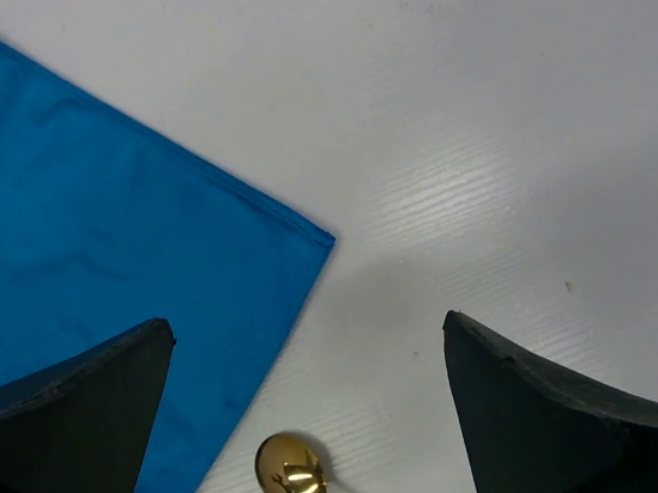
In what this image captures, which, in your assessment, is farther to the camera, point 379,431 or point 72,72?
point 72,72

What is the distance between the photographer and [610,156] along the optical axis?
26.0 cm

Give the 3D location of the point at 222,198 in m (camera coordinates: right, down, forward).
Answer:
(-0.064, -0.029, 0.286)

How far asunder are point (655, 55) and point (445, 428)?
0.234 metres

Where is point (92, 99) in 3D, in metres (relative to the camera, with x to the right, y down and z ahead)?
(-0.148, -0.092, 0.297)

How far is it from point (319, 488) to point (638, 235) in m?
0.224

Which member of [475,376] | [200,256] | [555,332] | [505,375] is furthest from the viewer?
[200,256]

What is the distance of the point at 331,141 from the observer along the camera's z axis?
0.917 ft

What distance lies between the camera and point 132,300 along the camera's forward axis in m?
0.290

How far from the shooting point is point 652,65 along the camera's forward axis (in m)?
0.260

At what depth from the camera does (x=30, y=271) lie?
298 millimetres

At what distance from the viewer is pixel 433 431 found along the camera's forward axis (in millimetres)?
266

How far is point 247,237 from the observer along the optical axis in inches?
11.14

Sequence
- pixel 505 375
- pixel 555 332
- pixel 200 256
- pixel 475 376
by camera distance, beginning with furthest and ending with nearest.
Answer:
pixel 200 256, pixel 555 332, pixel 475 376, pixel 505 375

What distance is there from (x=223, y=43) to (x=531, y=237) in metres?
0.214

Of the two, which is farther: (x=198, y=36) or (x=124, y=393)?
(x=198, y=36)

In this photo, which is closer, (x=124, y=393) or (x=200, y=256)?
(x=124, y=393)

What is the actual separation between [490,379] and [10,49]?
345mm

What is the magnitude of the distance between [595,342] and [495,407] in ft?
0.614

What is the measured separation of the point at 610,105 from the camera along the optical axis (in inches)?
10.29

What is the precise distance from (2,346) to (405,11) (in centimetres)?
32.5

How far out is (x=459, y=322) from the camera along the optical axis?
0.136m

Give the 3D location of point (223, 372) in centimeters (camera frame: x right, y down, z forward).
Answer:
(-6.3, 7.6, 28.1)
